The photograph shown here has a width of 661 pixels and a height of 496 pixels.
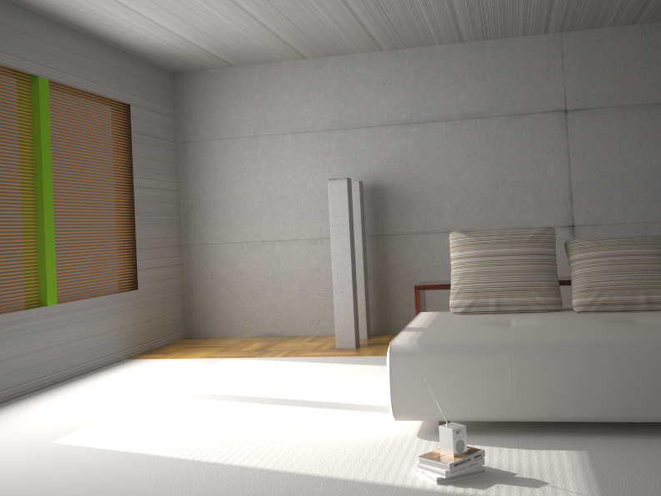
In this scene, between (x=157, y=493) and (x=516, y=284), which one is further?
(x=516, y=284)

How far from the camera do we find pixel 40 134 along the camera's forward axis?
6.23m

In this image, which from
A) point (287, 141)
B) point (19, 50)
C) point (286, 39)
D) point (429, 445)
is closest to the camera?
point (429, 445)

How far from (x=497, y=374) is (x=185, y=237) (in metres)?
5.48

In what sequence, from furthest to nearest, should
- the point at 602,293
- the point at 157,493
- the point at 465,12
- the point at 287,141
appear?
the point at 287,141 → the point at 465,12 → the point at 602,293 → the point at 157,493

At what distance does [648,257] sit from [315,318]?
4155 millimetres

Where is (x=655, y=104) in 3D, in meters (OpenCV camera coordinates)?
(3.35, -1.48, 7.47)

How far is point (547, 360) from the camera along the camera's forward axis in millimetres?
3966

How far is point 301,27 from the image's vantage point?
7.02 meters

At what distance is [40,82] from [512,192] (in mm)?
4758

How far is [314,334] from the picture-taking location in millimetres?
8426

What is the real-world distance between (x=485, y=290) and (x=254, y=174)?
13.1 feet

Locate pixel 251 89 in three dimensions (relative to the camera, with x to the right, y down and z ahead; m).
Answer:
(-0.91, -1.84, 8.51)

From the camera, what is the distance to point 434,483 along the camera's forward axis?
3.41 meters

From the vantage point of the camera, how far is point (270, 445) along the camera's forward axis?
4.17 m

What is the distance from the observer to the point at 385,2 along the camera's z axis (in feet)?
20.8

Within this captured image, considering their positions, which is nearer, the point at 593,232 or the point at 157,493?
the point at 157,493

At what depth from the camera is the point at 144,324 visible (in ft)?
25.7

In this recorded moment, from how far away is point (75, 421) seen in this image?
4.97m

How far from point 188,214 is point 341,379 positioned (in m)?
3.66

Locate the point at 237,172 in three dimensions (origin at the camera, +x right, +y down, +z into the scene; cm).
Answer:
(-108, -88, 858)

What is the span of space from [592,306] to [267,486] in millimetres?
2655

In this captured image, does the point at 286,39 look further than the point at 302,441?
Yes
